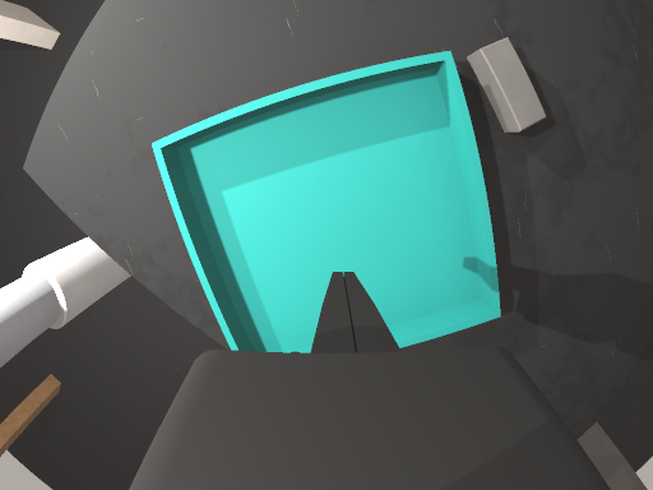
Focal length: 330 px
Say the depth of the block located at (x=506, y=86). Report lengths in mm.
223 mm.
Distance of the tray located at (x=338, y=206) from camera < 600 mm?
Yes.
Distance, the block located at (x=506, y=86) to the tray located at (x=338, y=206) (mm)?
178 mm.
